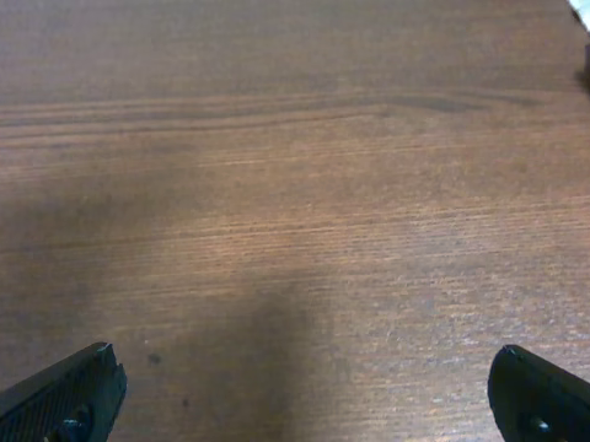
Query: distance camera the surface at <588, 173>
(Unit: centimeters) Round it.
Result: The distance between the lens and the surface at <588, 173> is 22 cm.
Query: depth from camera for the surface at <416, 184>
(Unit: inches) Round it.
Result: Measured from the camera, the surface at <416, 184> is 9 in away.
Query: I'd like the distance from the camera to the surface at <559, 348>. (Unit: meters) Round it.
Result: The camera is separated from the surface at <559, 348> by 0.17 m.
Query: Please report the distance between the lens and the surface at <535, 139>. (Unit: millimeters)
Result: The surface at <535, 139> has a depth from the camera of 232 mm.
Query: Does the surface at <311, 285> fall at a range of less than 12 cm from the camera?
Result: No.
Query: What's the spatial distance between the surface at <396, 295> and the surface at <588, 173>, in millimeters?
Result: The estimated distance from the surface at <588, 173> to the surface at <396, 295> is 137 mm.
